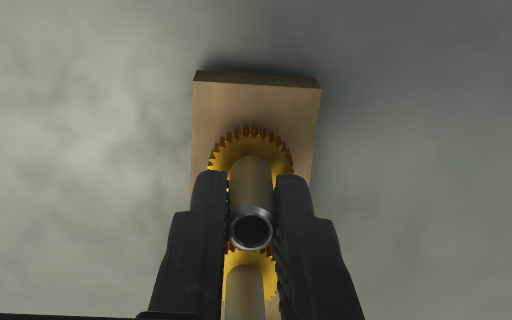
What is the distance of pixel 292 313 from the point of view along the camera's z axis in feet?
0.34

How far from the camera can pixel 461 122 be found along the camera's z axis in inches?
8.17

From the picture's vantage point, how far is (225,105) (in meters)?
0.18

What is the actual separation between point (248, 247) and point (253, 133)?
5.0cm

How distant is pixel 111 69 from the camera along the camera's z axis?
0.635 feet

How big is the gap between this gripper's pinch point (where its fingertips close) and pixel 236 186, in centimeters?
1.1

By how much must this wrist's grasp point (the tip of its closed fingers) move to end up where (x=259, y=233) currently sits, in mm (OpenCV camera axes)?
(3, 10, -15)

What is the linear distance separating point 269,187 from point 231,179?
15 mm

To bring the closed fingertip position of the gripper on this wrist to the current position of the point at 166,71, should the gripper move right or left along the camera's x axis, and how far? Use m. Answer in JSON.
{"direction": "left", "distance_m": 0.035}

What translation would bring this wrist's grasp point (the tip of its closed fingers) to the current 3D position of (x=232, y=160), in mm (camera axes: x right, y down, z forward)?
(-7, -13, 12)

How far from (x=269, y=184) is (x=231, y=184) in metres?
0.01

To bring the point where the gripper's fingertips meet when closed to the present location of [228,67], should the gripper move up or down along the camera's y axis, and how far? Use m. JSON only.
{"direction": "up", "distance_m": 0.052}

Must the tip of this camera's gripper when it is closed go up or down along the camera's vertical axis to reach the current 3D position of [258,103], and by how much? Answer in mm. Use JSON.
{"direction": "up", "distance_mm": 35}

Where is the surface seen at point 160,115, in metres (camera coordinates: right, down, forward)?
(-0.041, -0.019, 0.202)

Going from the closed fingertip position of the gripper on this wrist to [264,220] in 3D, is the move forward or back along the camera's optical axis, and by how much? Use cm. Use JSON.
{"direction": "back", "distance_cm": 2.3}

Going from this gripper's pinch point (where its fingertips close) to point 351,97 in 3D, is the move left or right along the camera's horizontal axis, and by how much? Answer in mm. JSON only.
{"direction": "right", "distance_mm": 43}

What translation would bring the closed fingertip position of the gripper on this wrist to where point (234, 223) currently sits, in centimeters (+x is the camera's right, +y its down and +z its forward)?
(-0.4, 0.6, -2.3)

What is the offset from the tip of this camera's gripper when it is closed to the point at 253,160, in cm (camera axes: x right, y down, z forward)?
(0.1, -1.3, 0.7)

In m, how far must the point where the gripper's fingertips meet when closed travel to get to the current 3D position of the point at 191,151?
0.04

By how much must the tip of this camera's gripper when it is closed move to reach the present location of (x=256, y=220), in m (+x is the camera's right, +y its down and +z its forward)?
(0.002, 0.007, -0.007)
